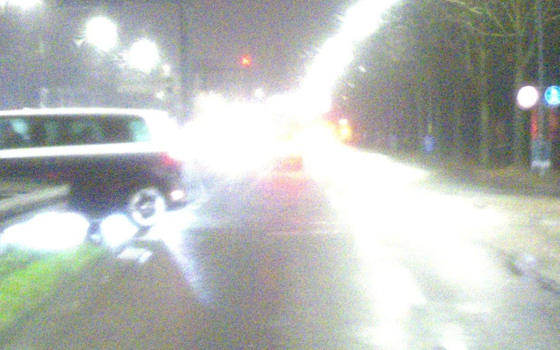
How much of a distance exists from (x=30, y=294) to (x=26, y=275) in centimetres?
108

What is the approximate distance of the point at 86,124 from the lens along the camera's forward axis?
929 inches

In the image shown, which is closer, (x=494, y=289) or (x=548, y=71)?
(x=494, y=289)

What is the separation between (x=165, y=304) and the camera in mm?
14361

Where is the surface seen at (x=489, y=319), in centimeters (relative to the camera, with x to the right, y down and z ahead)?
(177, 121, 1324)

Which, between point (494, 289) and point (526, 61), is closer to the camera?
point (494, 289)

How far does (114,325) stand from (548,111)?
4133 cm

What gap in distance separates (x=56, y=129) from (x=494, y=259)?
7609 millimetres

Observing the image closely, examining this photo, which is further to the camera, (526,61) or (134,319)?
(526,61)

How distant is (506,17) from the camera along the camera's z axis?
56943mm

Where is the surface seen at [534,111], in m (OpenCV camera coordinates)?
(8.58, -2.13, 52.73)

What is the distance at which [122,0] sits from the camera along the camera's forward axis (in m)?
45.7

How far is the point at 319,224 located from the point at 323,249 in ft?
18.8

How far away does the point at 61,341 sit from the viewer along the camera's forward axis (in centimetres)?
1176

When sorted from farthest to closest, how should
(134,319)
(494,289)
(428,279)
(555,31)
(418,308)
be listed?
(555,31) → (428,279) → (494,289) → (418,308) → (134,319)

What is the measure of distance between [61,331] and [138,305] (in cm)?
210

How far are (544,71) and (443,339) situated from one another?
41676 mm

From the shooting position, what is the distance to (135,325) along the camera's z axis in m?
12.7

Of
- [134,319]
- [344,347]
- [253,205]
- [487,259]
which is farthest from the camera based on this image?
[253,205]

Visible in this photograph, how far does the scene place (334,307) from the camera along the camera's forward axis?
46.5ft

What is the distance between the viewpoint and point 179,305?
1415 centimetres

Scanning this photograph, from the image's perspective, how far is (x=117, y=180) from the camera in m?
23.8

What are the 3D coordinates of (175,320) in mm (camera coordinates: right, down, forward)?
(-891, 1229, 13392)
